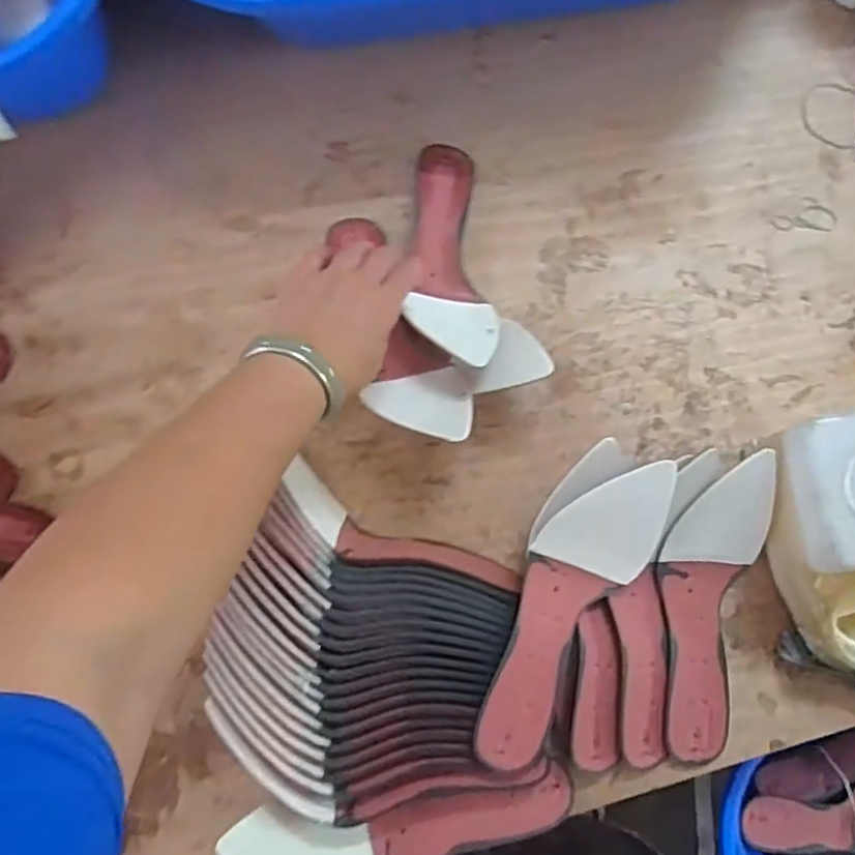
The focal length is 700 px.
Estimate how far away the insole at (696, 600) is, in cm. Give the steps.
Endpoints: (747, 456), (684, 764)
Actual size ≈ 25.7 cm
Size in pixels = √((747 - 684)² + (764 - 456)²) = 314 px
Depth = focal length · actual size / size in pixels = 700 · 25.7 / 314 = 57.3 cm
